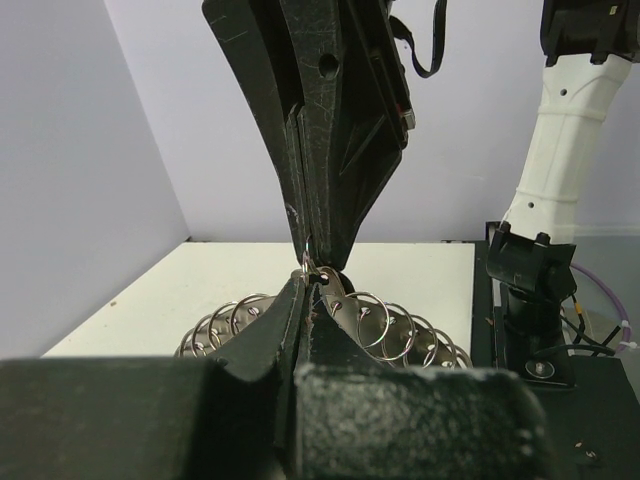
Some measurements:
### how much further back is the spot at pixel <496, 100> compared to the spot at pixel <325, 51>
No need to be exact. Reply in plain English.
520 millimetres.

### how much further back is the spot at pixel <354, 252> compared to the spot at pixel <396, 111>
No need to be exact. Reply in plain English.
625 millimetres.

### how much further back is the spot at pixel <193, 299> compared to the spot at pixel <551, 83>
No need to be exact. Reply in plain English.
352 millimetres.

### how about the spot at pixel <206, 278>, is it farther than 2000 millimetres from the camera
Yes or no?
no

